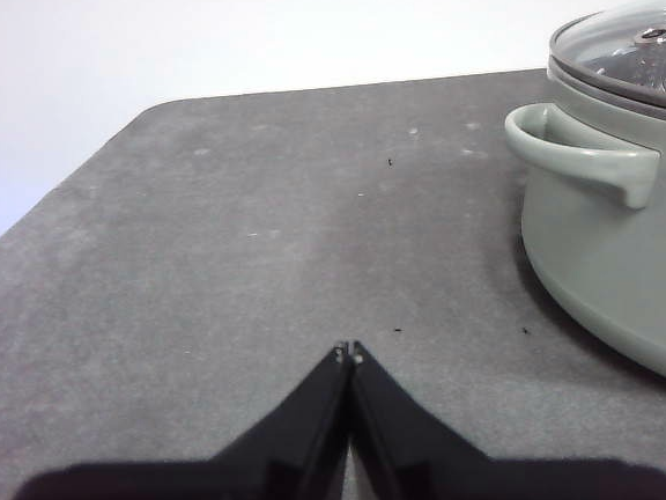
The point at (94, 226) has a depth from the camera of 465mm.
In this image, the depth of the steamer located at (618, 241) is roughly 226mm.
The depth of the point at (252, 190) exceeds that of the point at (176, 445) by 232mm.
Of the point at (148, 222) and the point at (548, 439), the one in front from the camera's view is the point at (548, 439).
